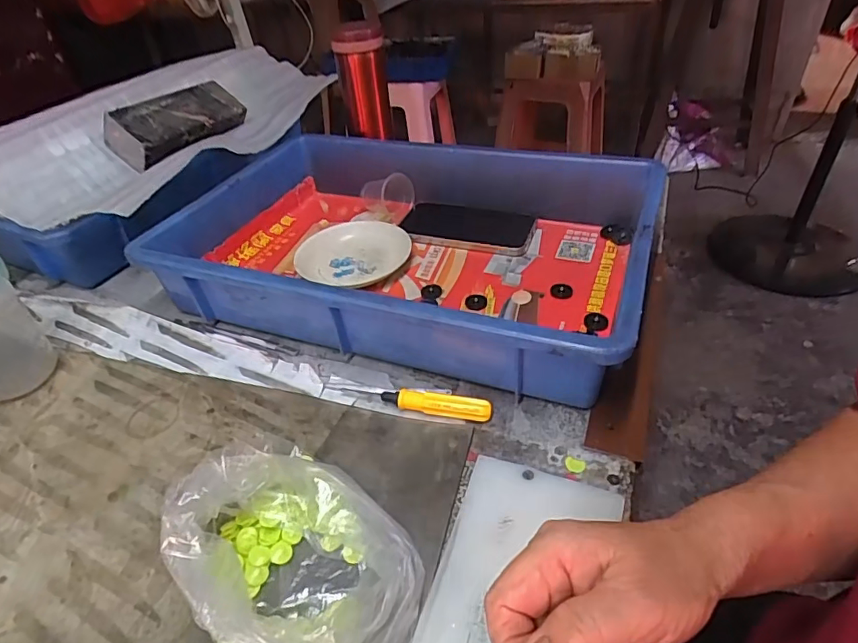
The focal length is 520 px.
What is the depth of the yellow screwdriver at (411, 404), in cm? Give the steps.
Edge pixels: (328, 386), (492, 413)
Real size parallel to the image plane ≈ 12.5 cm
Size in pixels = √((492 - 328)² + (413 - 386)²) = 166 px
Distance = focal length × real size / size in pixels = 520 × 12.5 / 166 = 39.2 cm
